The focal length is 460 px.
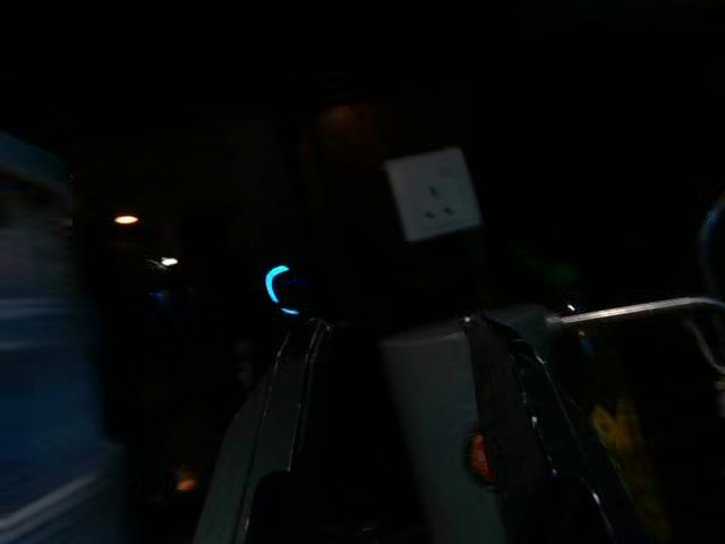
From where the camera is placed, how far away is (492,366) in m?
0.092

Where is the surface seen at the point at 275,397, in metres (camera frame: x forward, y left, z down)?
(0.078, 0.016, 0.022)

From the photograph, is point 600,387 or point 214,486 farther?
point 600,387

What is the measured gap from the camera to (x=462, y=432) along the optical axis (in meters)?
0.285

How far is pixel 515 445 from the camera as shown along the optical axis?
0.253 ft

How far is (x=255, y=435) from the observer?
2.79 inches

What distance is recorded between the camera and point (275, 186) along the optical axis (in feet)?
1.368

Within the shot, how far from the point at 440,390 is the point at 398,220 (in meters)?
0.189

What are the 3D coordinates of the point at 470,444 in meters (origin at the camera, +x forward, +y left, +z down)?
(0.284, -0.061, 0.110)

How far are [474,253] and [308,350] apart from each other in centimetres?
37.6

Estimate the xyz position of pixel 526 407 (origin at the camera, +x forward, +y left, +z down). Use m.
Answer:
(0.075, -0.025, 0.023)

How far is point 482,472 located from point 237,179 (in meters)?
0.307

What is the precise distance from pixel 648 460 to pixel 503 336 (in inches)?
15.13

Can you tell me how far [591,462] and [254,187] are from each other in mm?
386

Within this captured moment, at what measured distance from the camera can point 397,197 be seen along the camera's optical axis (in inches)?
17.07

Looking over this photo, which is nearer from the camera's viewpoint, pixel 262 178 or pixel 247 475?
pixel 247 475

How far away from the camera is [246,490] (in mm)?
64

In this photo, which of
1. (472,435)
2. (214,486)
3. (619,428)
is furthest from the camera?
(619,428)

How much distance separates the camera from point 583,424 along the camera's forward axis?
73 millimetres

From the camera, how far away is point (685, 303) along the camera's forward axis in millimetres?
294

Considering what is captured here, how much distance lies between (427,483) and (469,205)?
0.256 metres

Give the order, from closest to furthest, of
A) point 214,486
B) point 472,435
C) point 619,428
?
point 214,486
point 472,435
point 619,428
